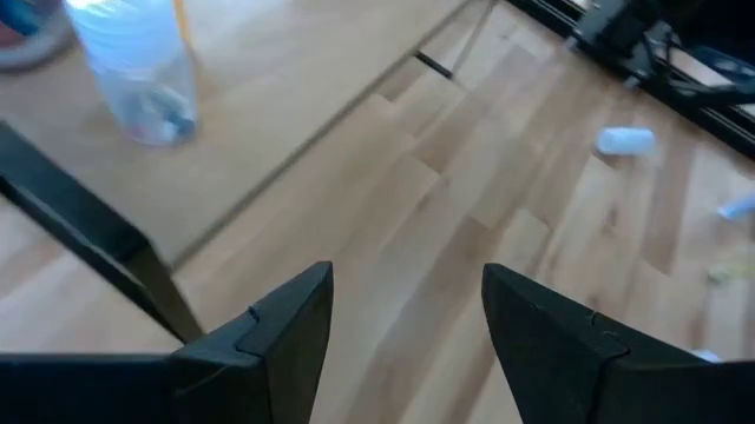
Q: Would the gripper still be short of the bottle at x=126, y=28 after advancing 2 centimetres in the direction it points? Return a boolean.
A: true
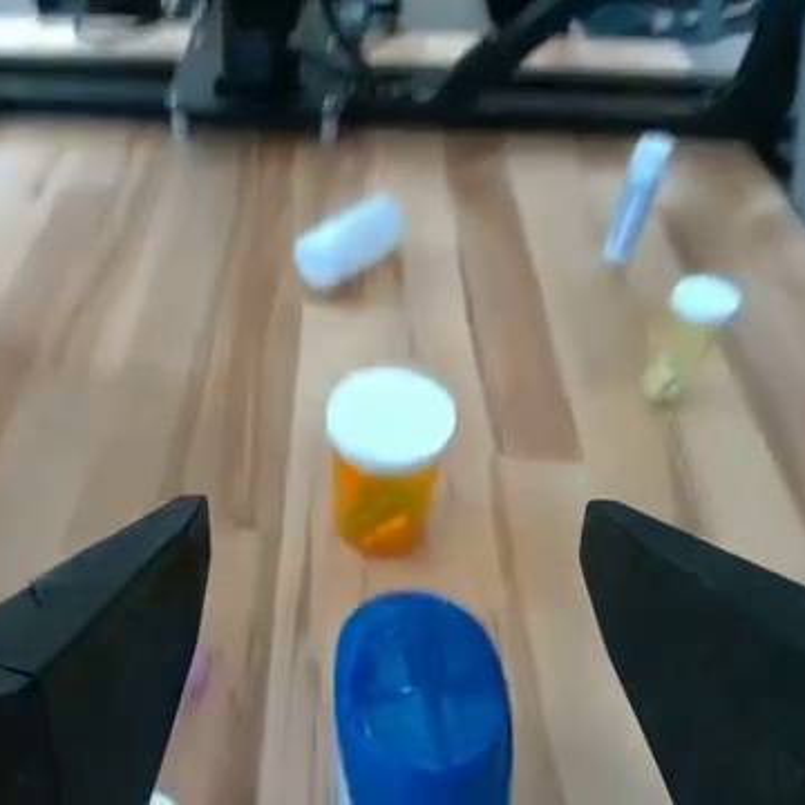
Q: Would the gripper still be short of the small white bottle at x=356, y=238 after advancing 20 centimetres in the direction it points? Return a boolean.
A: true
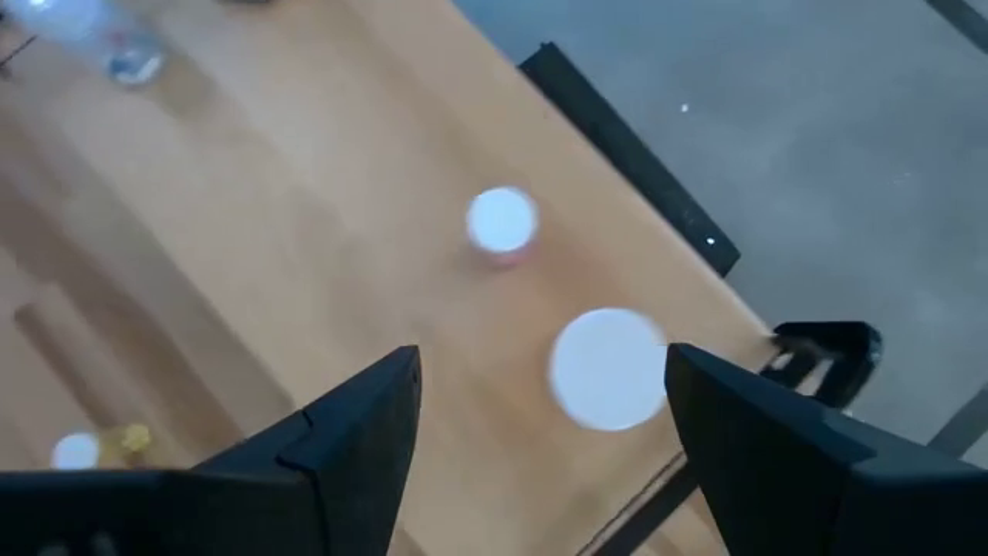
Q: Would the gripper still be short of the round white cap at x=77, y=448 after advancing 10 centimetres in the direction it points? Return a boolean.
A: true
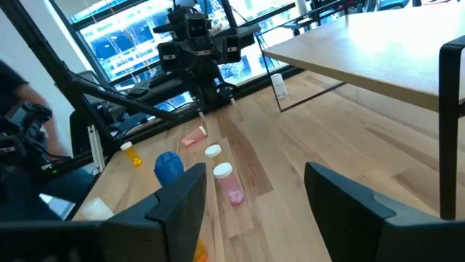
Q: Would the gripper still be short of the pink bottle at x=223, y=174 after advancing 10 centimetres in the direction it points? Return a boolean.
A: true
